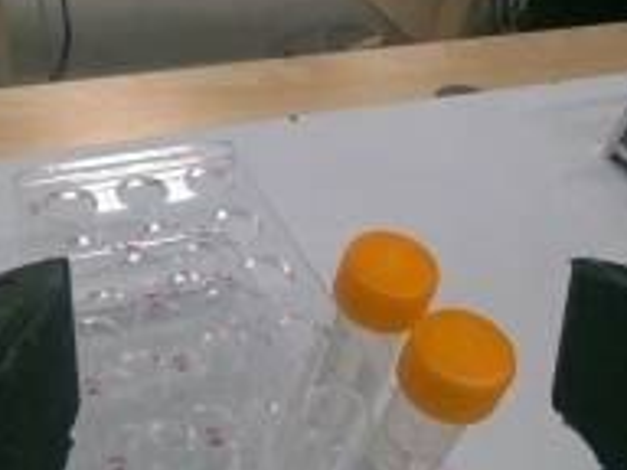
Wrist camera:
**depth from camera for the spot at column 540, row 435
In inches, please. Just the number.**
10.8

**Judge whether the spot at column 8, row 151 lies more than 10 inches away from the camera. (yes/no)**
Yes

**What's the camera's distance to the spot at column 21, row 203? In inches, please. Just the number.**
8.7

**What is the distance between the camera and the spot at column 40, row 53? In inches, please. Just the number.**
67.2

